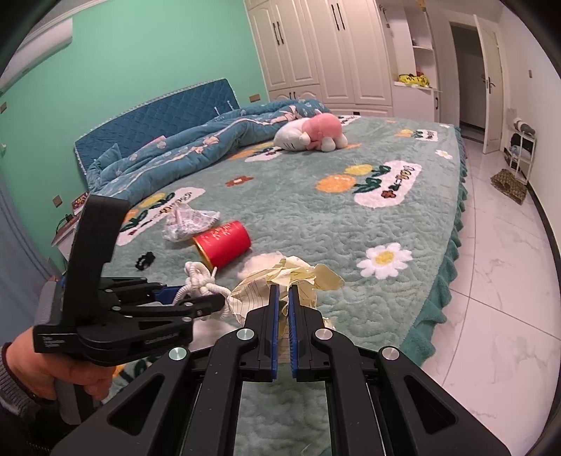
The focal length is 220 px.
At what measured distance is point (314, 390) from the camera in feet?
0.510

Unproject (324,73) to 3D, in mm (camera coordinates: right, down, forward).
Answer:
(472, -1743, 1781)

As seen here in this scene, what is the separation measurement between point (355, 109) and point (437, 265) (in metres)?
2.182

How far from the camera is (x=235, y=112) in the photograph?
1.476 metres

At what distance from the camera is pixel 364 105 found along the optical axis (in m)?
1.752

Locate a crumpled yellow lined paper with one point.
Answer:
(298,277)

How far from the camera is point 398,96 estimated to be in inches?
57.65

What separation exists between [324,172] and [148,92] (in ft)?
6.748

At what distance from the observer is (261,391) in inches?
6.51

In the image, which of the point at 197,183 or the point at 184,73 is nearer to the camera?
the point at 197,183

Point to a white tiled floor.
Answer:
[498,263]

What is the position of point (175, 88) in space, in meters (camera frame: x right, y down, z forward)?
(-1.056, -1.507, 1.610)

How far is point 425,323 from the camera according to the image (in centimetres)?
18.4

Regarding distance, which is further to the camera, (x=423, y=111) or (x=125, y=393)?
(x=423, y=111)

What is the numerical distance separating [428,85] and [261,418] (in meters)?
2.448

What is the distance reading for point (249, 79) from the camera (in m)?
2.150

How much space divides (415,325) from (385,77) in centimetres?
217.1

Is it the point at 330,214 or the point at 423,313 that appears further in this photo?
the point at 330,214

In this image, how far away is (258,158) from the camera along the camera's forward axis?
31.23 inches

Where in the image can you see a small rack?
[522, 147]
